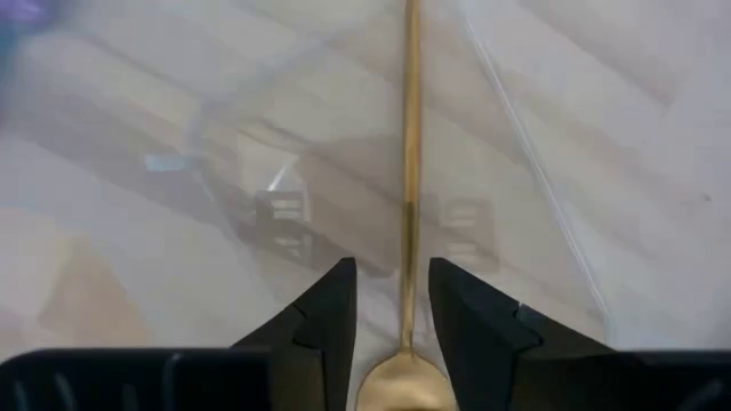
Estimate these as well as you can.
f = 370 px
### Depth-wise, the gold spoon seen at (x=407, y=206) or pixel (x=346, y=321): which comes first?
pixel (x=346, y=321)

### So how far away from us is pixel (x=358, y=146) in this picture? Answer in inches. Round it. Just the number.
6

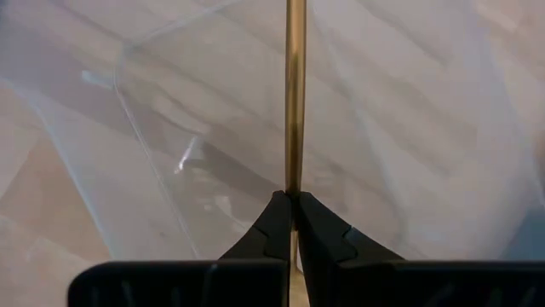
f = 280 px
### So how far away from us is pixel (x=162, y=103) in this picture? Answer in inches. Round it. Just the number.
6

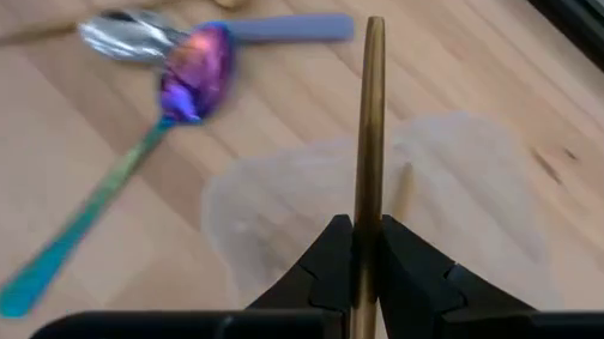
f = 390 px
### So how far away from us is pixel (x=127, y=30) in this picture? Answer in inches. Round it. Just the number.
10

